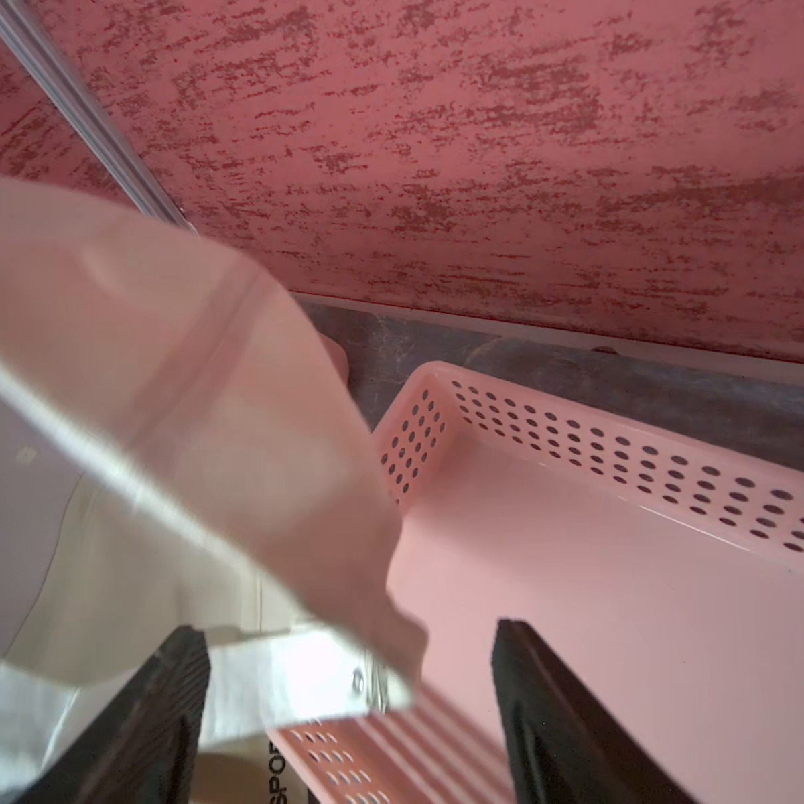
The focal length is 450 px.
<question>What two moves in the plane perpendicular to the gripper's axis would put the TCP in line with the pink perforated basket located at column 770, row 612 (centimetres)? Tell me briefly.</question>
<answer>It's 23.8 centimetres to the right and 12.9 centimetres down.</answer>
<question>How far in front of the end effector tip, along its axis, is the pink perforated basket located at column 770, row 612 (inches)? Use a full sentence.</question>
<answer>The gripper's remaining advance to be level with the pink perforated basket located at column 770, row 612 is 4.5 inches.</answer>
